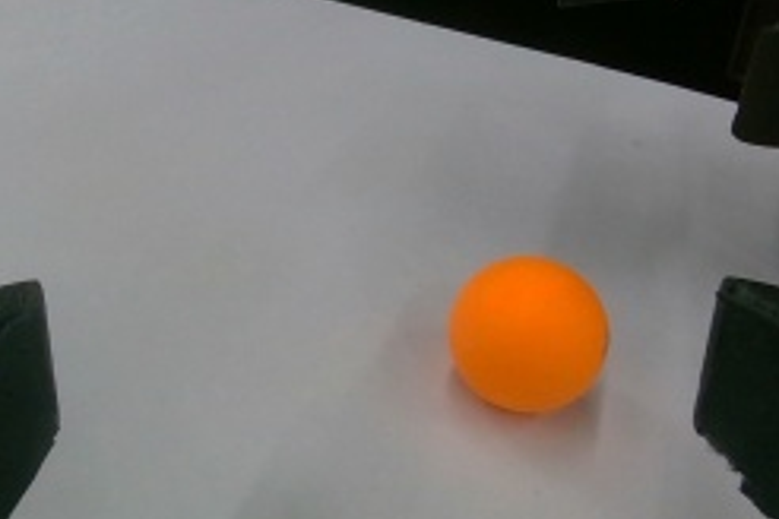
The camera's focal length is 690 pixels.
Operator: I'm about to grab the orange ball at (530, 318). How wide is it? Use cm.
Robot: Around 3.8 cm, I'd say.
